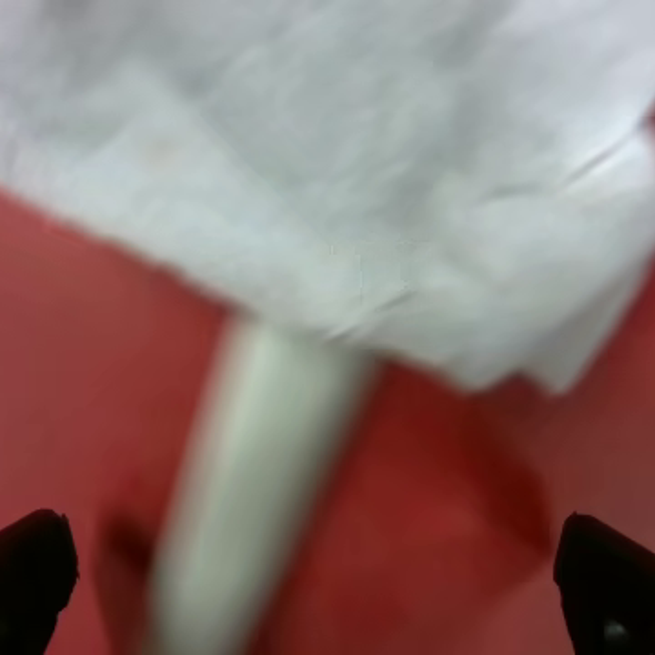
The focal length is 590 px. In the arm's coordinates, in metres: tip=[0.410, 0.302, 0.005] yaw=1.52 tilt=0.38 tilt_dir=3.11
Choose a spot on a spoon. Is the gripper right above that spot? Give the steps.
Spoon: at (253, 475)
Spot straight below the gripper: (310, 517)
Error right in the image ≈ -0.010 m
Error up in the image ≈ 0.009 m
Image right, in the arm's axes = (cos(yaw), sin(yaw)) = (cos(1.52), sin(1.52)) = (0.051, 0.999)
Image up, in the arm's axes = (-sin(yaw), cos(yaw)) = (-0.999, 0.051)
Move = error right · image right + error up · image up = -0.010 · (0.051, 0.999) + 0.009 · (-0.999, 0.051) = (-0.010, -0.010) m
New position = tip + move = (0.410, 0.302) + (-0.010, -0.010) = (0.400, 0.292) m
Length of the move = √((-0.010)² + (-0.010)²) = 0.014 m
Lined up (within 0.02 m)? 0.014 < 0.02, so yes
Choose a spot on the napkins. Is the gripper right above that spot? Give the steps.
Napkins: at (279, 164)
Spot straight below the gripper: (310, 517)
Error right in the image ≈ -0.004 m
Error up in the image ≈ 0.055 m
Image right, in the arm's axes = (cos(yaw), sin(yaw)) = (cos(1.52), sin(1.52)) = (0.051, 0.999)
Image up, in the arm's axes = (-sin(yaw), cos(yaw)) = (-0.999, 0.051)
Move = error right · image right + error up · image up = -0.004 · (0.051, 0.999) + 0.055 · (-0.999, 0.051) = (-0.055, -0.001) m
New position = tip + move = (0.410, 0.302) + (-0.055, -0.001) = (0.355, 0.301) m
Length of the move = √((-0.055)² + (-0.001)²) = 0.055 m
Lined up (within 0.02 m)? 0.055 ≥ 0.02, so no
